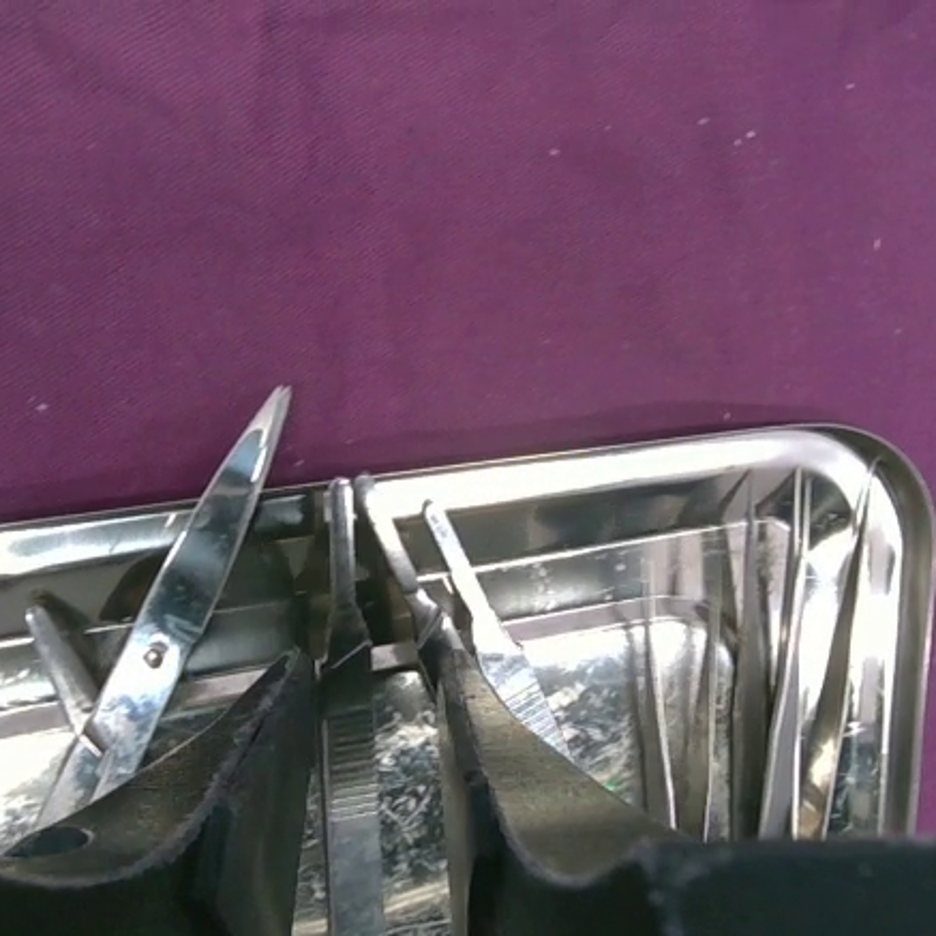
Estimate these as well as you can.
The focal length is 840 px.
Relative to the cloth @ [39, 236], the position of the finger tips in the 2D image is lower.
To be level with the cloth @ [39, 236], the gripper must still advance 38 millimeters.
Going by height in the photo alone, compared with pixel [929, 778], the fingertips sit higher.
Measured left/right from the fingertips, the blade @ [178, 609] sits 32 millimeters left.
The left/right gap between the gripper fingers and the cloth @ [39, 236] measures 51 millimeters left.
